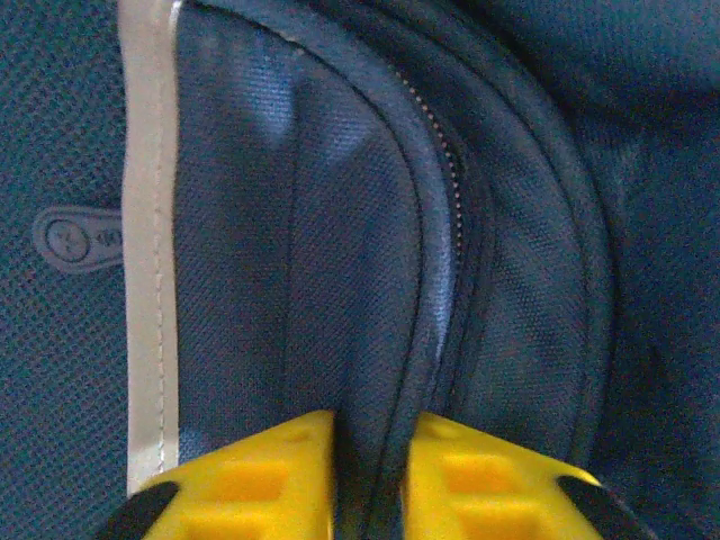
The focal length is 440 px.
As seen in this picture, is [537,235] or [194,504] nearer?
[194,504]

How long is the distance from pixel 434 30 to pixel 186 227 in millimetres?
60

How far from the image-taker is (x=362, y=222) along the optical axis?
80mm

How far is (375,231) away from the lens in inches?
3.10

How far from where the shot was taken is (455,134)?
8.6 cm

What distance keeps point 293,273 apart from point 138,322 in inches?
1.28

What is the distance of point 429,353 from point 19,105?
0.278 feet

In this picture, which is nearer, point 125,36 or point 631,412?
point 125,36

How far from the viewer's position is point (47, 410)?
0.309 ft

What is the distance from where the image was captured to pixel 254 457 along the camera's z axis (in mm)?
72

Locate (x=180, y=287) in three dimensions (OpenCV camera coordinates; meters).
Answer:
(-0.036, 0.004, 0.088)

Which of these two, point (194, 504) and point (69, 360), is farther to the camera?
point (69, 360)

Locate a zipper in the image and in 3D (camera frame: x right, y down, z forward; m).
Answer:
(450,158), at (0.017, -0.021, 0.082)

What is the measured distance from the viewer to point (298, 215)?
0.09m

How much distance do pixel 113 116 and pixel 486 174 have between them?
0.07 m

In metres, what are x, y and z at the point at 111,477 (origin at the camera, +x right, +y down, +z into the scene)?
(-0.055, 0.046, 0.097)

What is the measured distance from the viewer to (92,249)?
0.09m

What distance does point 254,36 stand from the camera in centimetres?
7.8
